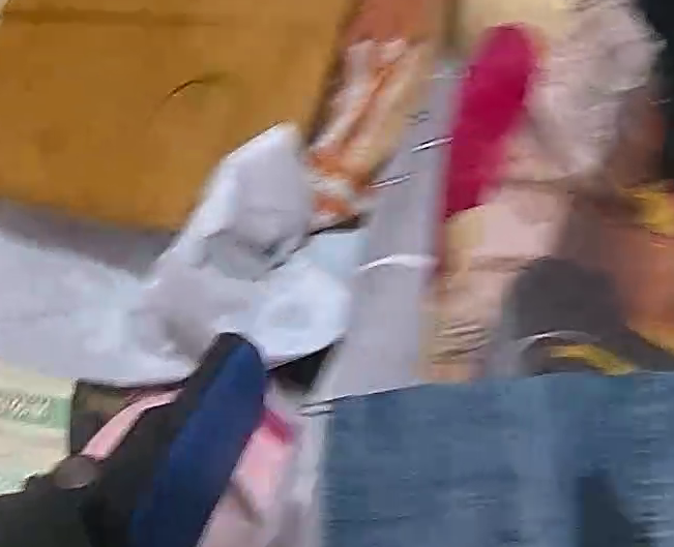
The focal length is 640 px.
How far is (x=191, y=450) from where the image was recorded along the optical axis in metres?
0.093

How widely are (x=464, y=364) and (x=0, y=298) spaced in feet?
1.289

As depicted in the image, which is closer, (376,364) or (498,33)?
(376,364)

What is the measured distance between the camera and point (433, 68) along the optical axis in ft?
1.415

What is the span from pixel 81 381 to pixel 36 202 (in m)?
0.124

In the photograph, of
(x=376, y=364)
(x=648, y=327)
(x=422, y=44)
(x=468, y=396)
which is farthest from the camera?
(x=422, y=44)

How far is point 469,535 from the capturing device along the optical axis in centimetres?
19.7

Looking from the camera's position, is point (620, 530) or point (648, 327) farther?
point (648, 327)

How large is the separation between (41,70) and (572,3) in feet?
1.286

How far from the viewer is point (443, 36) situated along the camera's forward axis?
447 millimetres

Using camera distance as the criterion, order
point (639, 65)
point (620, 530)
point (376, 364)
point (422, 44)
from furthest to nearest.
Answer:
point (422, 44) → point (639, 65) → point (376, 364) → point (620, 530)

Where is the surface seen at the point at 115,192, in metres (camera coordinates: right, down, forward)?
(-0.142, -0.045, 0.384)

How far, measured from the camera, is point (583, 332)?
252 mm

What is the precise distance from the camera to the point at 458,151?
1.016 feet

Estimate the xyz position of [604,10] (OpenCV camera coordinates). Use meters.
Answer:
(0.149, -0.150, 0.317)

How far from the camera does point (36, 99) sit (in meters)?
0.434

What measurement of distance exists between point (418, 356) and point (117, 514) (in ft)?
0.692

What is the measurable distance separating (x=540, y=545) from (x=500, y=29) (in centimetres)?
27.5

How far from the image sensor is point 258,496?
33.3 centimetres

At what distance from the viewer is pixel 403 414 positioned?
0.227 m

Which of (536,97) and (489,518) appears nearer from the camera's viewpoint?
(489,518)

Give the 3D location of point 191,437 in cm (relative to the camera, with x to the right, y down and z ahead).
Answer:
(-2.3, 2.5, 9.3)

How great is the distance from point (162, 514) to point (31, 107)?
43.4 cm
